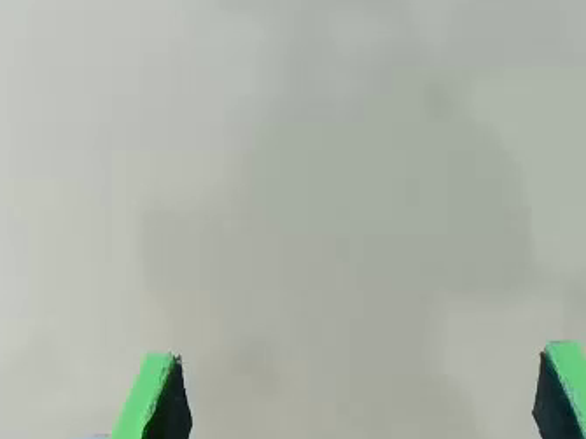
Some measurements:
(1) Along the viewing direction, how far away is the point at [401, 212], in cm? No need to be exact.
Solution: 25 centimeters
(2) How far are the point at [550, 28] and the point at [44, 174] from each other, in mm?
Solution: 239 millimeters
